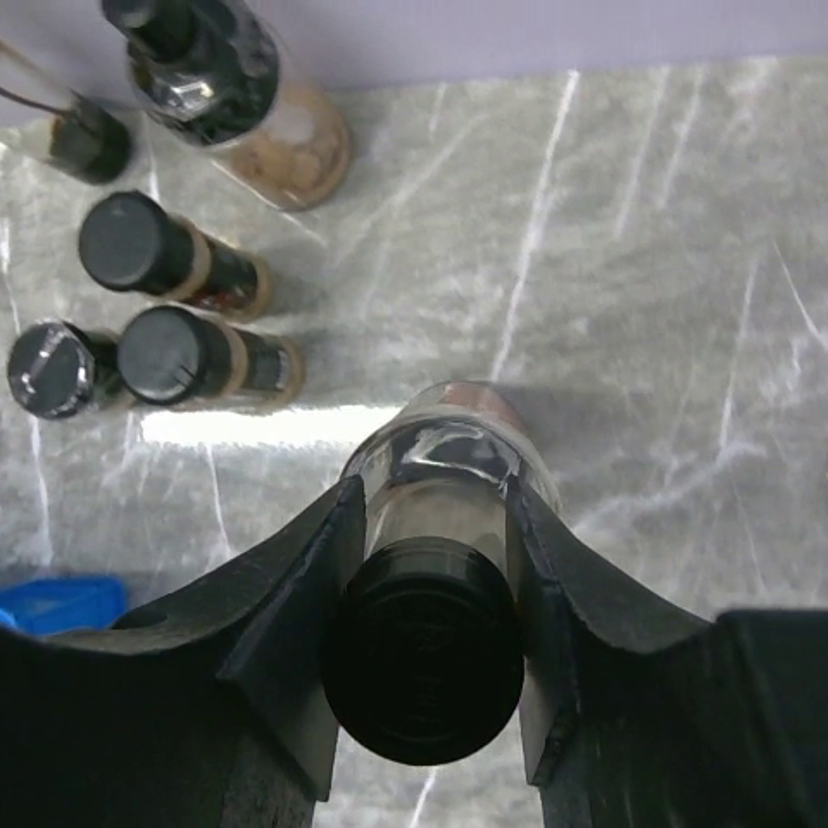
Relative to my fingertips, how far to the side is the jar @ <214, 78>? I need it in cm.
Around 8.9 cm to the left.
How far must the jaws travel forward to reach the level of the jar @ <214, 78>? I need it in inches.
7.1 in forward.
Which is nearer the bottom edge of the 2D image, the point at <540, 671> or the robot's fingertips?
The point at <540, 671> is nearer the bottom of the 2D image than the robot's fingertips.
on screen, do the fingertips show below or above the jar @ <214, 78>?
The fingertips appear below the jar @ <214, 78> in the 2D image.
